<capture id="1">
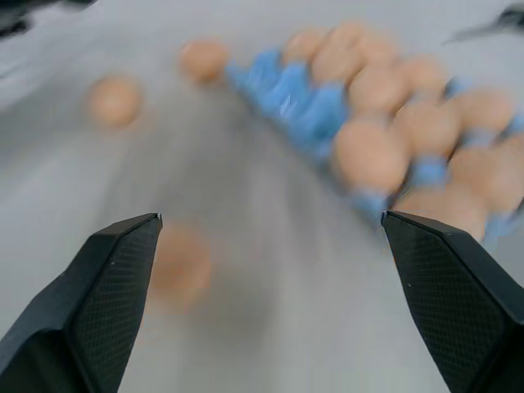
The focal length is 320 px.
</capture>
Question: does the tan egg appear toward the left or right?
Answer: right

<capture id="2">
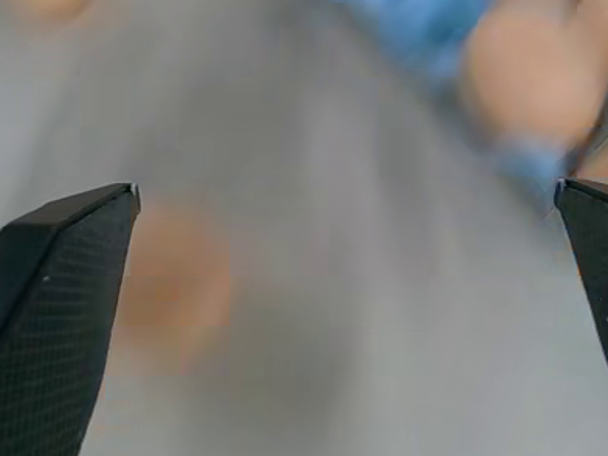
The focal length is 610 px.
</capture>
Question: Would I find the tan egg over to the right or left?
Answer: right

